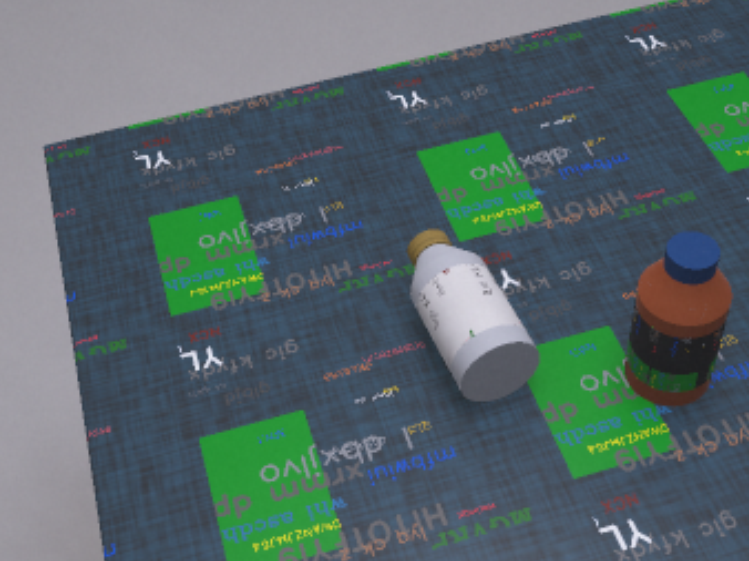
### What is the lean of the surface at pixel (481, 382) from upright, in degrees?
0

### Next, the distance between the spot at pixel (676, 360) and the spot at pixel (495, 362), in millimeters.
109

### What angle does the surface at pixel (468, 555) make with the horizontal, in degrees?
0

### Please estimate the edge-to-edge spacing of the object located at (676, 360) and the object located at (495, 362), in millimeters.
57

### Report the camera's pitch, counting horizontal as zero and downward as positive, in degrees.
47

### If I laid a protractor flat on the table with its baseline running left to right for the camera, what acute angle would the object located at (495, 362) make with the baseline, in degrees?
69

